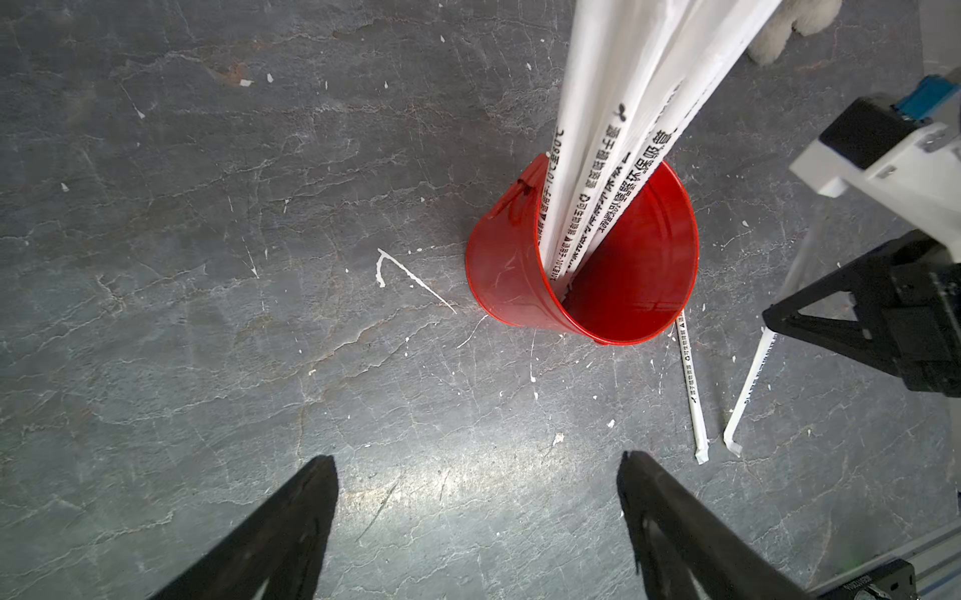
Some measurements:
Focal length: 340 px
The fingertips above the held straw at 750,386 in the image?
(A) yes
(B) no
B

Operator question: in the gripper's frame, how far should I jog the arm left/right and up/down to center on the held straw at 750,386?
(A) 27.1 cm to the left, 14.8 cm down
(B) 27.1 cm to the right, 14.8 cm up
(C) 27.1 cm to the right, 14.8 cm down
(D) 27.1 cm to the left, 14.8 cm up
C

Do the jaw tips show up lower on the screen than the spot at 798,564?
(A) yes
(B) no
B

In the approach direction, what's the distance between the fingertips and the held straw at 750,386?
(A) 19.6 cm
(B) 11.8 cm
A

